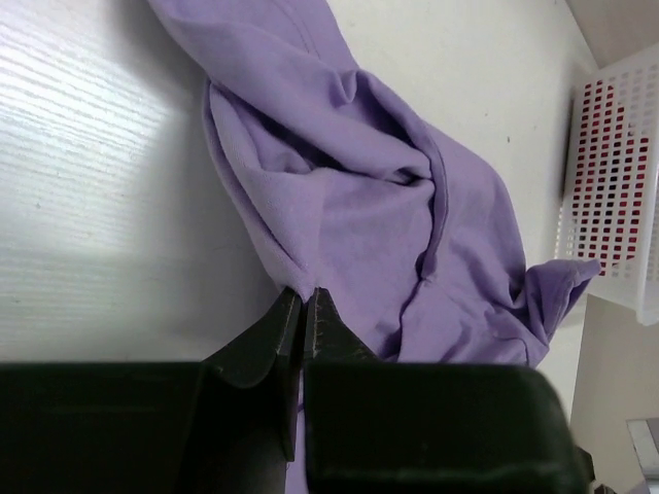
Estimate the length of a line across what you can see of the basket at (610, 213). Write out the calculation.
Actual size ~ 29.1 cm
Edges: (608, 67), (608, 300)
Apparent size = 300 - 67 = 233 px
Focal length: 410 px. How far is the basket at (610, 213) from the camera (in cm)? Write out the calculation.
Distance from the camera = focal length * actual size / apparent size = 410 * 29.1 / 233 = 51.2 cm
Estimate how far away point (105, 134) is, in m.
0.162
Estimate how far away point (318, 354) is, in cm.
8.4
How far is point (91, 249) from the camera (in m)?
0.163
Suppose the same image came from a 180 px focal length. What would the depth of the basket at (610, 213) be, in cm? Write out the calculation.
Distance from the camera = focal length * actual size / apparent size = 180 * 29.1 / 233 = 22.5 cm
